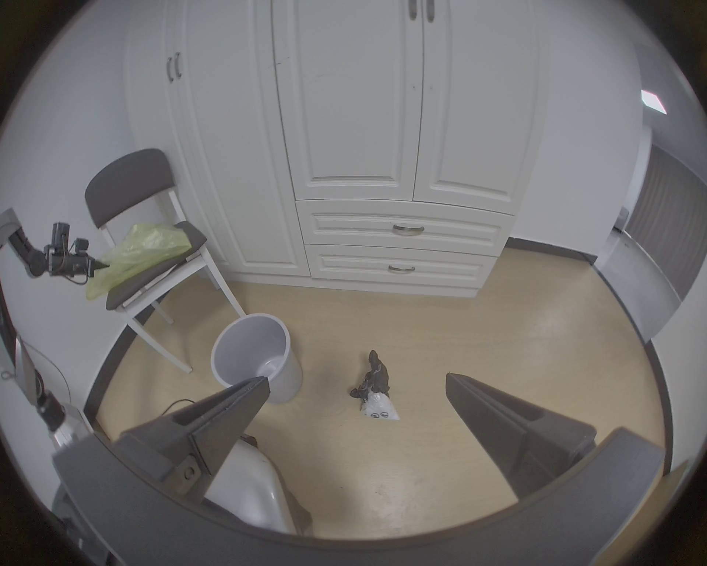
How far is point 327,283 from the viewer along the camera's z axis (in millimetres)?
901

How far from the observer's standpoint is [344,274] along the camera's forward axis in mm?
834

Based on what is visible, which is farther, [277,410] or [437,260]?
[437,260]

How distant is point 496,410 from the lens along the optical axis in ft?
0.168

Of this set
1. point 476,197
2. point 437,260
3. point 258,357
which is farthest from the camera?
point 437,260

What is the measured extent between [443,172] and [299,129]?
449mm

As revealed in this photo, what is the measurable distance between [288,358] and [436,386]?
0.495 metres

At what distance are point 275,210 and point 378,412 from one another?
757mm

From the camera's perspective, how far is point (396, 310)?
0.823m

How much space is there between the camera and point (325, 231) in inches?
27.45

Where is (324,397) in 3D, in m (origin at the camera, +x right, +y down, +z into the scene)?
(-0.095, 0.374, 0.571)

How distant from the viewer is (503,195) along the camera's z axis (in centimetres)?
49.8

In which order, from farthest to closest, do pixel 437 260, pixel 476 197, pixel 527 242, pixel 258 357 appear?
pixel 527 242
pixel 437 260
pixel 258 357
pixel 476 197

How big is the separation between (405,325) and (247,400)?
0.756 meters

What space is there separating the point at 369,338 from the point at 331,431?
36.0 centimetres

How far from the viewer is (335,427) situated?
1.636 ft

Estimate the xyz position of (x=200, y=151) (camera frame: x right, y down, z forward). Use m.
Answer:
(-0.557, -0.481, 0.490)

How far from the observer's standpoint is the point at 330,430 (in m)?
0.491

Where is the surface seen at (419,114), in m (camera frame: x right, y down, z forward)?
(0.180, -0.454, 0.394)

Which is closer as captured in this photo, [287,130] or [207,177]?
[287,130]

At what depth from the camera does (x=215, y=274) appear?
575 mm

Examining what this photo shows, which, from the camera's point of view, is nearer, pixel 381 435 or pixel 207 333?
pixel 381 435

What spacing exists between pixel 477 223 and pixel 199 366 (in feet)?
3.971
